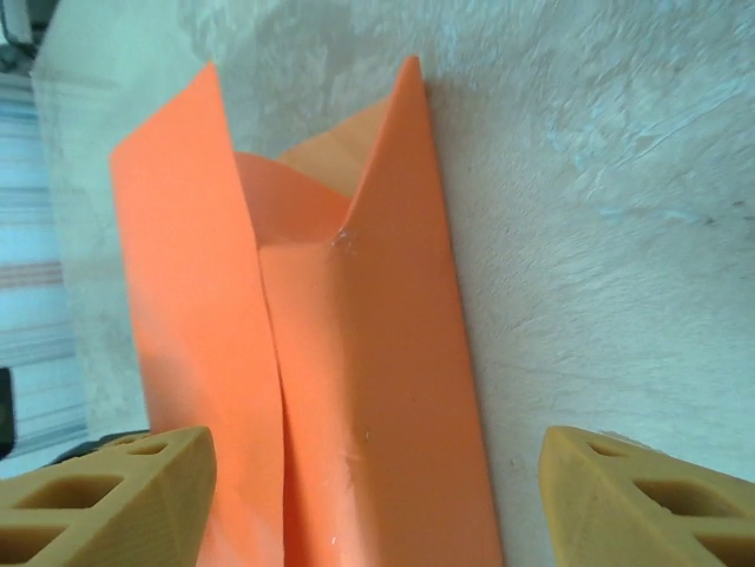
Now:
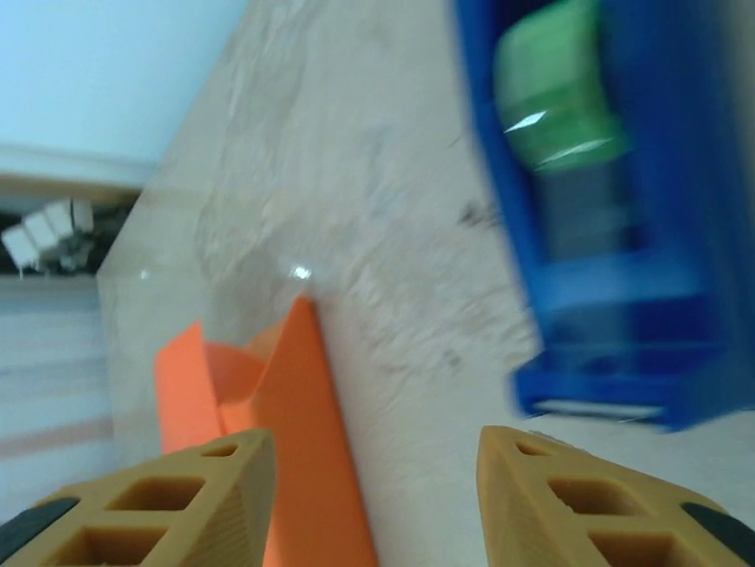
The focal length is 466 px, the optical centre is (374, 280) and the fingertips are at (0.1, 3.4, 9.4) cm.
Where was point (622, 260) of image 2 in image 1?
out of view
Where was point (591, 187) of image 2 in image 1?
out of view
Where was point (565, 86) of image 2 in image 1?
out of view
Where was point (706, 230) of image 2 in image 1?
out of view
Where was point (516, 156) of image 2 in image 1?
out of view
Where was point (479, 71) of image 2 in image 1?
out of view
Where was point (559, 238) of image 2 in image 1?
out of view
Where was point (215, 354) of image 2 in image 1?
[238, 156]
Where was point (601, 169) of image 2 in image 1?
out of view
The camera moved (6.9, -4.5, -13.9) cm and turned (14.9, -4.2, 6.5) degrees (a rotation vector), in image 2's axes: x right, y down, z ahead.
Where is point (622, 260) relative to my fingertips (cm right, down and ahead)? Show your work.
Same point in image 1: out of view, so can't triangulate
Depth: about 12.3 cm
Right of the camera = (x - centre x) * depth / focal length = (622 - 374) * 12.3 / 466 = 6.5 cm
Down from the camera = (y - centre y) * depth / focal length = (260 - 280) * 12.3 / 466 = -0.5 cm
Offset = (right, down, depth) - fingertips = (6.5, -0.5, 12.3) - (0.1, 3.4, 9.4) = (6.4, -3.9, 2.9) cm
Is that point where the fingertips would close? no
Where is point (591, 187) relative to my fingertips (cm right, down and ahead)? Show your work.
Same point in image 1: out of view, so can't triangulate
Depth: about 12.2 cm
Right of the camera = (x - centre x) * depth / focal length = (591 - 374) * 12.2 / 466 = 5.7 cm
Down from the camera = (y - centre y) * depth / focal length = (187 - 280) * 12.2 / 466 = -2.4 cm
Offset = (right, down, depth) - fingertips = (5.7, -2.4, 12.2) - (0.1, 3.4, 9.4) = (5.6, -5.8, 2.8) cm
Is that point where the fingertips would close? no
